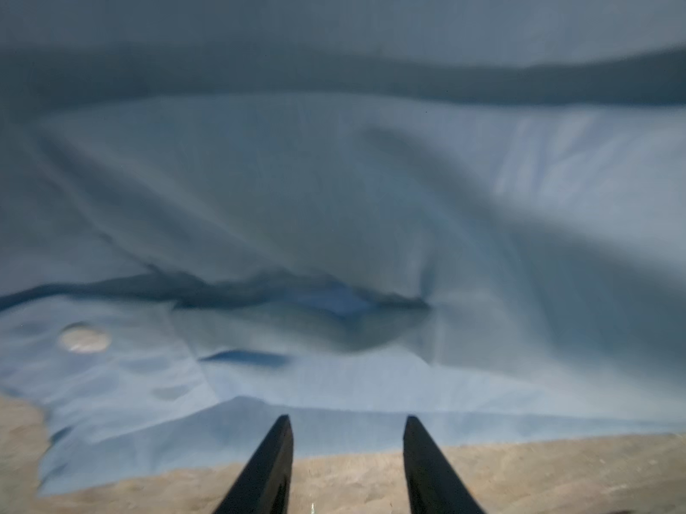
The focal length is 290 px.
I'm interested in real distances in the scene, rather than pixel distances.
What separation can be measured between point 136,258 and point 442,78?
4.45 inches

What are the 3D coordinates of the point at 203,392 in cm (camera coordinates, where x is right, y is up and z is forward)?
(-6.7, -6.1, 13.9)

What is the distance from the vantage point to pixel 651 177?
8.5 cm

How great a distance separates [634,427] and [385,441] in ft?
0.546

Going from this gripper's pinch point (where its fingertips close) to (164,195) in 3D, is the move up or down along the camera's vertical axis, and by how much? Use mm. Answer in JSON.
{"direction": "up", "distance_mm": 71}

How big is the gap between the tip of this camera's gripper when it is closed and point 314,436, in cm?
8.9

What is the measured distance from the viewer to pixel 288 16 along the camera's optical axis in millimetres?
70

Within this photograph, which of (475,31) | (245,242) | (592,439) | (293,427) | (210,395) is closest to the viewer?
(475,31)

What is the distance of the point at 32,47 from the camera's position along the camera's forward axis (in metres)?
0.071

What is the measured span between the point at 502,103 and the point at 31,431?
0.819 feet

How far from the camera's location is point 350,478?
20.6cm

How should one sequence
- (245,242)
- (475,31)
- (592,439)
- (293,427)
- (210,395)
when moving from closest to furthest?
(475,31), (245,242), (210,395), (293,427), (592,439)

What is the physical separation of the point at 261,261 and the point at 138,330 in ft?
0.188

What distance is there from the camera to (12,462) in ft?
0.542

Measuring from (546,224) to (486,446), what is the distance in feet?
0.550

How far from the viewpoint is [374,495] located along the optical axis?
22.6cm

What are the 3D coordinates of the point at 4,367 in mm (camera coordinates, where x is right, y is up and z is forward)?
(-133, -41, 114)

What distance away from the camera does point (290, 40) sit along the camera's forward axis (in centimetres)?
7.4

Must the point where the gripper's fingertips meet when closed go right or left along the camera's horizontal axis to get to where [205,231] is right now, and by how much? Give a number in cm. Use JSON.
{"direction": "left", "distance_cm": 4.8}

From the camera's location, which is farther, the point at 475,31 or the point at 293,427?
the point at 293,427

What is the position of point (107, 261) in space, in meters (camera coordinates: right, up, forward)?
(-0.084, -0.002, 0.103)

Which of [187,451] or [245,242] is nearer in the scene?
[245,242]

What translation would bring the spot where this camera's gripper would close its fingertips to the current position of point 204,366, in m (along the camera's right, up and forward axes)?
(-0.063, 0.007, 0.037)

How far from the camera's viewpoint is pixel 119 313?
112 mm

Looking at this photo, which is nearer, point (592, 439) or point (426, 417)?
point (426, 417)

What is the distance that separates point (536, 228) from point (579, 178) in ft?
0.057

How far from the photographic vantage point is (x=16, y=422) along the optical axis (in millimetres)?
144
